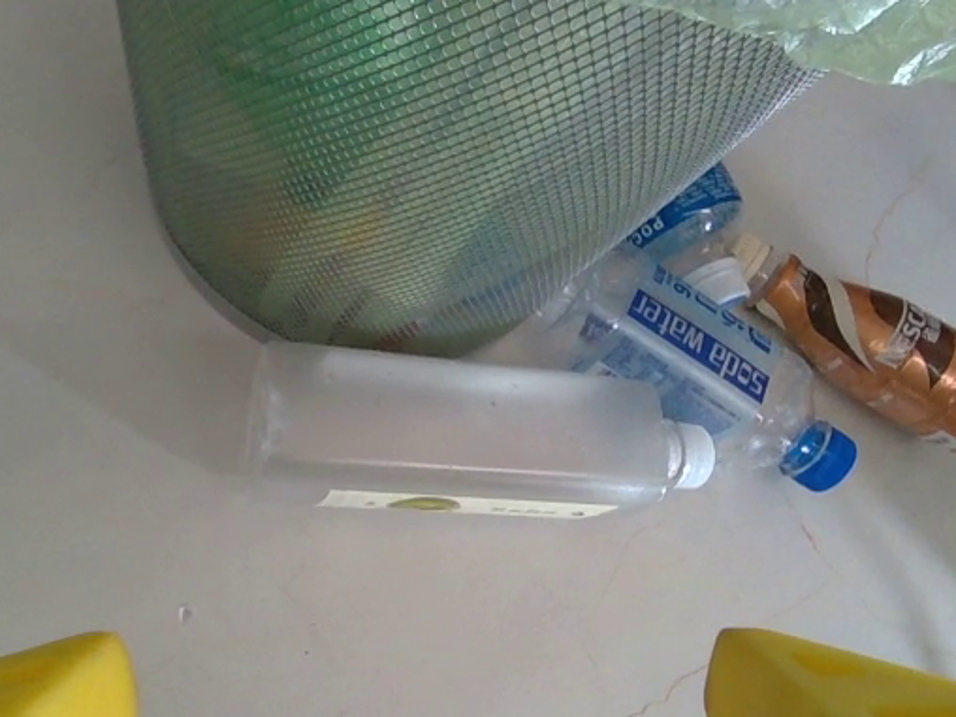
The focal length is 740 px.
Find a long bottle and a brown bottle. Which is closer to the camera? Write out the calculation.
Long bottle: pixel (354, 428), depth ≈ 29.3 cm
Brown bottle: pixel (868, 339), depth ≈ 37.2 cm
Depths: 29.3 < 37.2
Closer to the camera: long bottle
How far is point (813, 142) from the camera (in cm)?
49.6
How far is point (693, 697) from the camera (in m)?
0.333
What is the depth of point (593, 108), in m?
0.169
